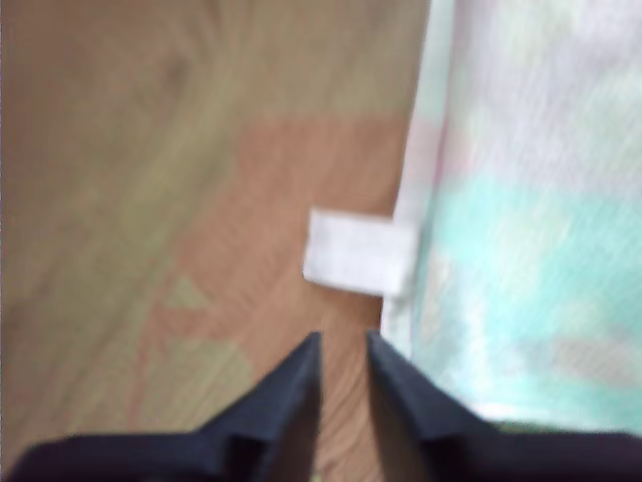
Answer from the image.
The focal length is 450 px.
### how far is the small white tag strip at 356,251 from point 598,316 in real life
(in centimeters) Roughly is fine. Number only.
10

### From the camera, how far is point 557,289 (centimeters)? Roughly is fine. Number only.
17

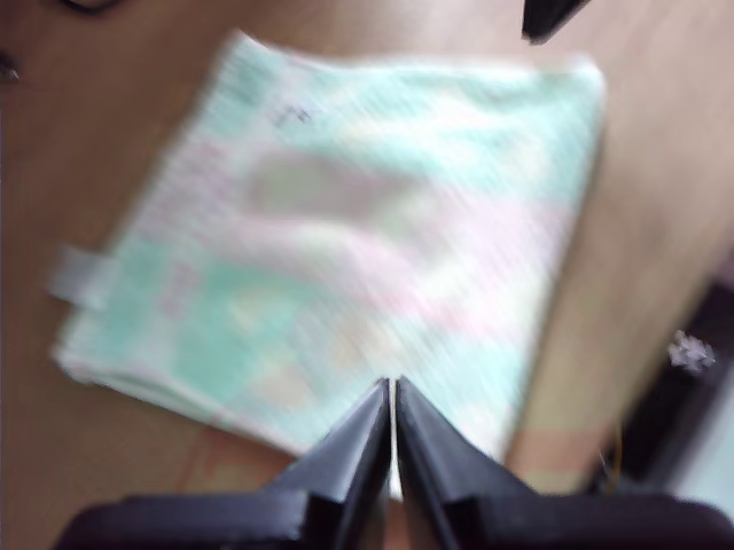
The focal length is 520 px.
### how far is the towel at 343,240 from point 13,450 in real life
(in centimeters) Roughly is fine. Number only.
22

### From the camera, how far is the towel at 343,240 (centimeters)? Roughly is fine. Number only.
29

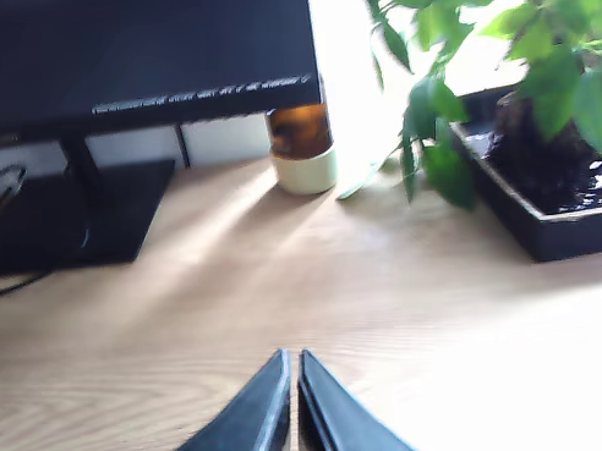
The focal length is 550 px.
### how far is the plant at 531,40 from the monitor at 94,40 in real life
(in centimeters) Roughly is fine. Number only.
32

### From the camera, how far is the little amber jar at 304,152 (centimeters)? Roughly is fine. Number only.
50

